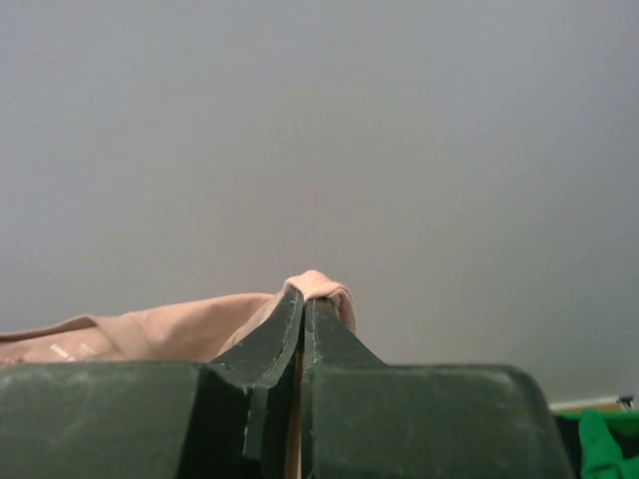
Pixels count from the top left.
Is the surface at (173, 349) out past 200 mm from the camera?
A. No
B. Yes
B
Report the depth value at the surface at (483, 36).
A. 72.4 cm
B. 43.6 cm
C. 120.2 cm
B
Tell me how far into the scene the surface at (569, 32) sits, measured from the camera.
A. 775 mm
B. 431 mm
B
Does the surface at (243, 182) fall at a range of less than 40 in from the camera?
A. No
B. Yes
B
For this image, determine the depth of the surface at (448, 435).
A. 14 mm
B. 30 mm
B
